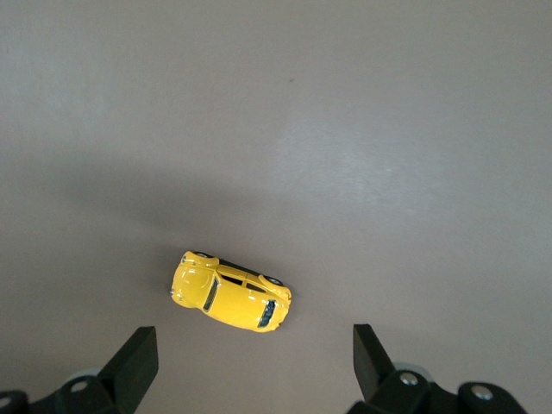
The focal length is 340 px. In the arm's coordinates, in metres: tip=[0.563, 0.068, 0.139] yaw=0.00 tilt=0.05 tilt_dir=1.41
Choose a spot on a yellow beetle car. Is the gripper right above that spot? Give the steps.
Yellow beetle car: at (238, 297)
Where the gripper would land: (263, 263)
Offset right in the picture ≈ -0.020 m
Offset up in the picture ≈ -0.018 m
Picture right, in the arm's axes = (cos(yaw), sin(yaw)) = (cos(0.00), sin(0.00)) = (1.000, 0.000)
Picture up, in the arm's axes = (-sin(yaw), cos(yaw)) = (0.000, 1.000)
Move = offset right * picture right + offset up * picture up = -0.020 * (1.000, 0.000) + (-0.018) * (0.000, 1.000) = (-0.020, -0.018) m
Goal = tip + move = (0.563, 0.068) + (-0.020, -0.018) = (0.543, 0.050) m
Distance to move = sqrt((-0.020)^2 + (-0.018)^2) = 0.027 m
Lined up (within 0.02 m)? 0.027 >= 0.02, so no
